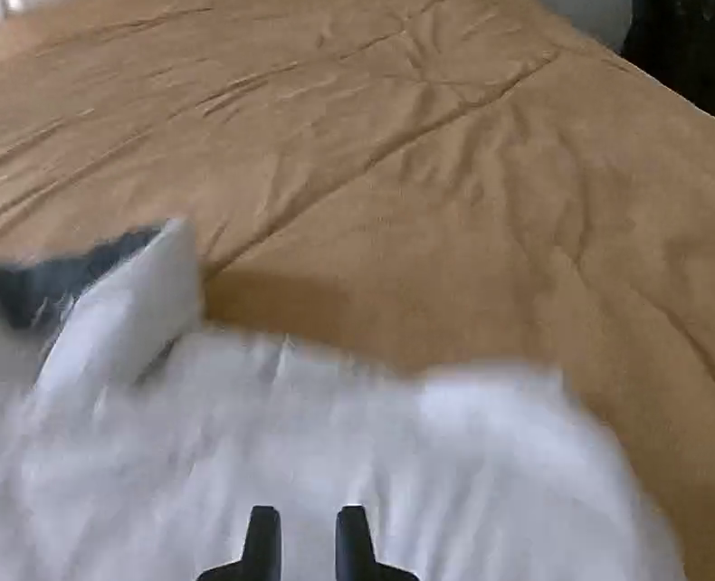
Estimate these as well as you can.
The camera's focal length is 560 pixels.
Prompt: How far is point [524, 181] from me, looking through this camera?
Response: 18.8 inches

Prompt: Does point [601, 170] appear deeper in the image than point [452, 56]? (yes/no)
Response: no

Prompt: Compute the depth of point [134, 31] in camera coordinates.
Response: 42.1 inches

